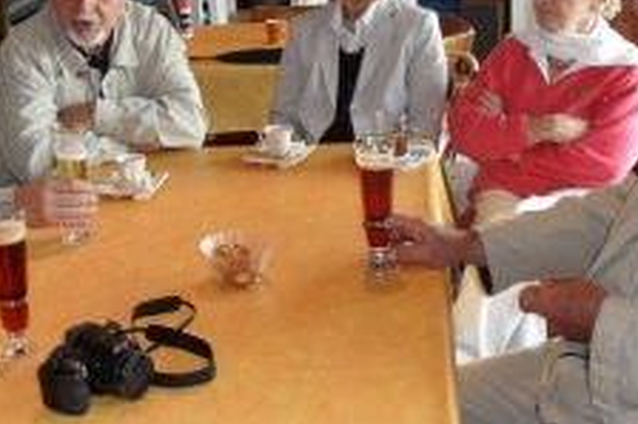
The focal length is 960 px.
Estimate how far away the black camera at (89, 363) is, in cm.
122.1
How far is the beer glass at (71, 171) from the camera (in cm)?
198.4
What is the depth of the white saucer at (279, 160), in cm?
211.7
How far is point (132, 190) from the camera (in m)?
1.96
